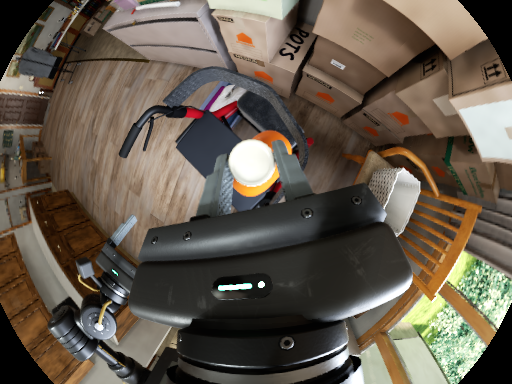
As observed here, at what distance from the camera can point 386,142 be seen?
0.917 m

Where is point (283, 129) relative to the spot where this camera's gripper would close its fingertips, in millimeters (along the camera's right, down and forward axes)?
(118, -229, 513)

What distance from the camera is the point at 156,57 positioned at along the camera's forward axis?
1041mm

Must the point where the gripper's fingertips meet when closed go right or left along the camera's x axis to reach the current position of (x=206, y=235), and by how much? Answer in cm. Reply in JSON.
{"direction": "left", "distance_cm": 1.6}

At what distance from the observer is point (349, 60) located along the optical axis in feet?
1.727

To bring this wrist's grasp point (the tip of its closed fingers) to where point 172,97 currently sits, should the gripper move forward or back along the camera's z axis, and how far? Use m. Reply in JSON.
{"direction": "forward", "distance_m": 0.285}

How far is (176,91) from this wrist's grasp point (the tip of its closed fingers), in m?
0.467

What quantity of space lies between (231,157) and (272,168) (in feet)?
0.113

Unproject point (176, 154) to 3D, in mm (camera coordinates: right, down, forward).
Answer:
(-664, -313, 1271)

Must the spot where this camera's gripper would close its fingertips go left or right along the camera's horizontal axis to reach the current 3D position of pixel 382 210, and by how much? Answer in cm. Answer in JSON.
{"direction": "right", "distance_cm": 5.1}

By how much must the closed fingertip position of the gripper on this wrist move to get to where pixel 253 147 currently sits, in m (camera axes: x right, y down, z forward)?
(0.002, -0.003, -0.018)

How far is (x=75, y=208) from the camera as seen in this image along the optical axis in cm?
134.8

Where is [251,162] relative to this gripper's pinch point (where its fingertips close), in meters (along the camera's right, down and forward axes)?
(0.000, 0.009, -0.016)

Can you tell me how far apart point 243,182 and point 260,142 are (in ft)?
0.115

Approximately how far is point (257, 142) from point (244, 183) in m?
0.035

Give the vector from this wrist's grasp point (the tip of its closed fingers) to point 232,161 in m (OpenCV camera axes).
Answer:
(-0.016, 0.007, -0.015)

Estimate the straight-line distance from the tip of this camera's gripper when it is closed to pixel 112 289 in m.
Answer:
0.303

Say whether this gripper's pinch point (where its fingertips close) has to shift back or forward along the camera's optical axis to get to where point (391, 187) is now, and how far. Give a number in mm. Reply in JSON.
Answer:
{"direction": "forward", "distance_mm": 354}

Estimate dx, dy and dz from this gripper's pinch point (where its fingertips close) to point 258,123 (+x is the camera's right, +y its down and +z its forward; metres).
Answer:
(0.014, -0.263, 0.535)

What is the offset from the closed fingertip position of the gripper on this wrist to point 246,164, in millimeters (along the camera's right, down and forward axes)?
(-4, 10, -15)
